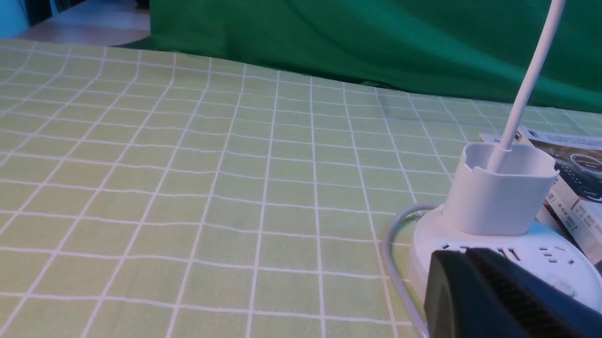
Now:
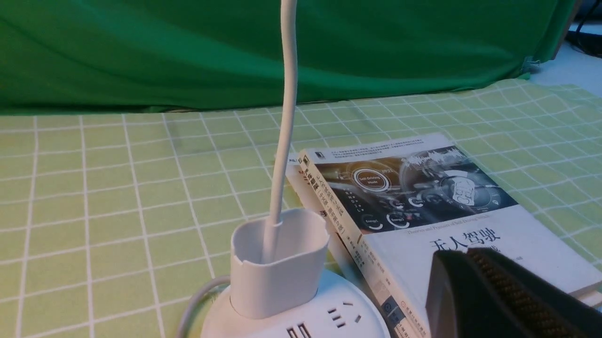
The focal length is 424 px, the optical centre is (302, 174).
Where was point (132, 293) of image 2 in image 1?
[348, 199]
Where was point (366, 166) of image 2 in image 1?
[583, 153]
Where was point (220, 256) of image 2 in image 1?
[422, 194]
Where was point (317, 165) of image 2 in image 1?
[530, 140]
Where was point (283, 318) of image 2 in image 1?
[493, 241]
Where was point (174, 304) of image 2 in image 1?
[382, 215]
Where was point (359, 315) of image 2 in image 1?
[572, 260]
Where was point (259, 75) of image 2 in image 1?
[471, 67]
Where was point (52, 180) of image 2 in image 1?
[289, 115]
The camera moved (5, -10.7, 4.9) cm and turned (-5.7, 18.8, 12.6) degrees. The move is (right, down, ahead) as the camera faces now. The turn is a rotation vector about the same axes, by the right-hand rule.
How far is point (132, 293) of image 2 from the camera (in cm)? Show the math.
Match in image 1: (348, 199)
Lens distortion: small
Corrected for the turn = (348, 199) rotated by (5.7, -18.8, -12.6) degrees = (208, 162)
Disparity in y = 162 - 293 = -131 px
Pixels from centre = 162 - 174 = -12 px
Depth = (focal length · move down - pixels from centre · move ahead) / disparity = (424 · (-10.7) - (-12) · 4.9) / (-131) = (-4536.8 - (-58.8)) / (-131) = -4478 / (-131) = 34.2 cm
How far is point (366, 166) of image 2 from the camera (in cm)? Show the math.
Match in image 1: (583, 153)
Lens distortion: small
Corrected for the turn = (583, 153) rotated by (5.7, -18.8, -12.6) degrees = (403, 77)
Disparity in y = 77 - 166 = -89 px
Pixels from centre = 77 - 174 = -97 px
Depth = (focal length · move down - pixels from centre · move ahead) / disparity = (424 · (-10.7) - (-97) · 4.9) / (-89) = (-4536.8 - (-475.3)) / (-89) = -4061.5 / (-89) = 45.6 cm
